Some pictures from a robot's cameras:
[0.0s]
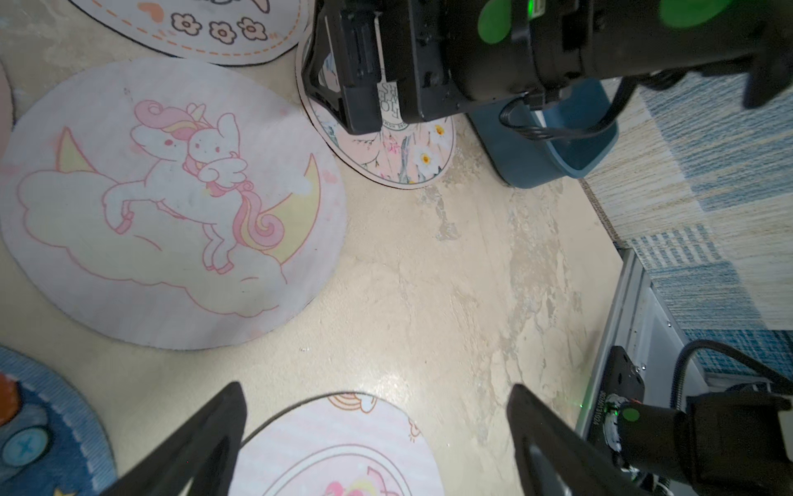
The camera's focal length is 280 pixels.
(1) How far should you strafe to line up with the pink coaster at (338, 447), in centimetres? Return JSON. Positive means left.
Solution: {"left_cm": 2.8}
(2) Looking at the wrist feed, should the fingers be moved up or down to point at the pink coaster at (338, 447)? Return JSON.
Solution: {"estimate": "down"}
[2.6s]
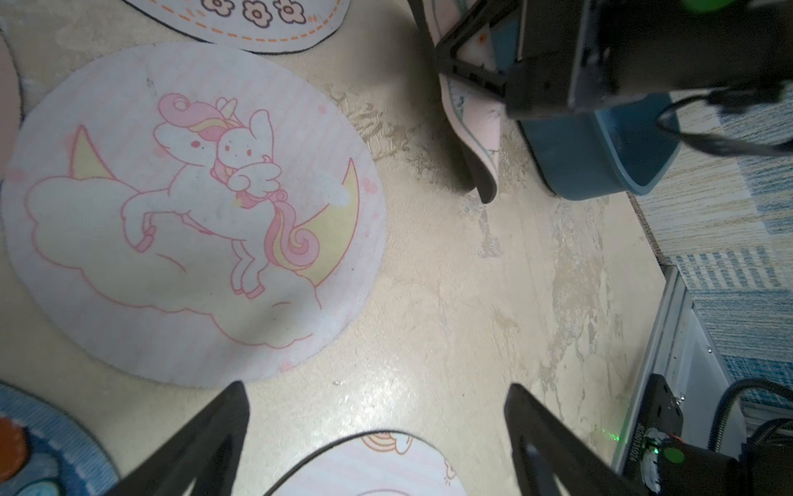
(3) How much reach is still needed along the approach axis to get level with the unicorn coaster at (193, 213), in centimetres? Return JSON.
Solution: {"estimate_cm": 6.9}
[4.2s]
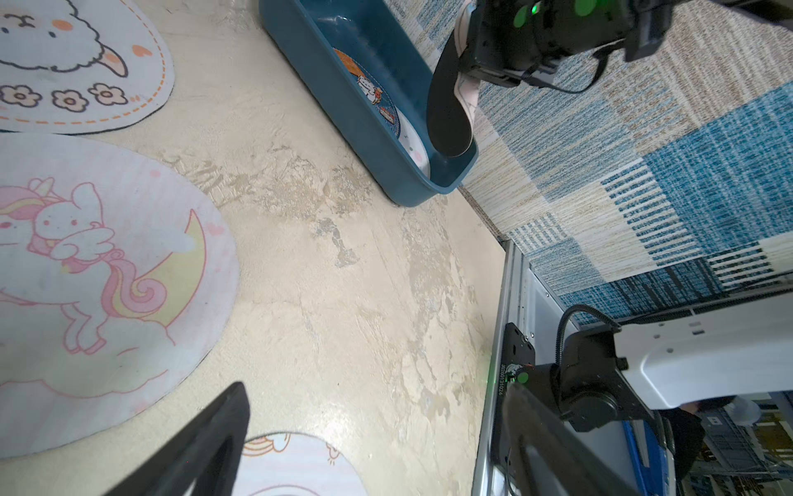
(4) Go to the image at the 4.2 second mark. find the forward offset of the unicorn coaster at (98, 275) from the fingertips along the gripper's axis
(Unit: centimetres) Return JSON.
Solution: {"estimate_cm": 7.9}
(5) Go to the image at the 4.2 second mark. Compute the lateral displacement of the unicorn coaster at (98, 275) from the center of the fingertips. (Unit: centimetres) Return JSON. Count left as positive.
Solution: {"left_cm": 17.4}
